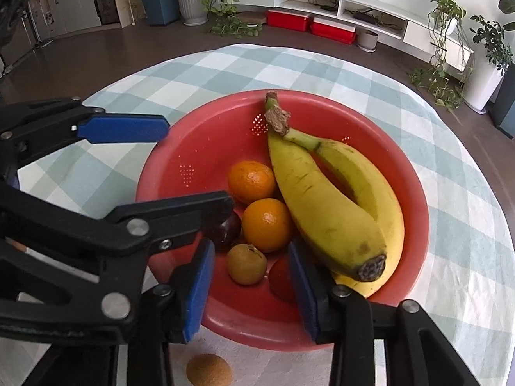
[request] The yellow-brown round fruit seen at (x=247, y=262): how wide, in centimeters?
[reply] 2.7
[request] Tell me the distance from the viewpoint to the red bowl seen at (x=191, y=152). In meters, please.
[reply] 0.179
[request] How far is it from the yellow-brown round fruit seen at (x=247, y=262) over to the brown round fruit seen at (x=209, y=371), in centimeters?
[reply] 7.3
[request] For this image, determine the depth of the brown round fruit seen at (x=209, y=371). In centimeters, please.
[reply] 10.7
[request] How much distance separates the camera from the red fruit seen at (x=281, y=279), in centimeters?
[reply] 12.9
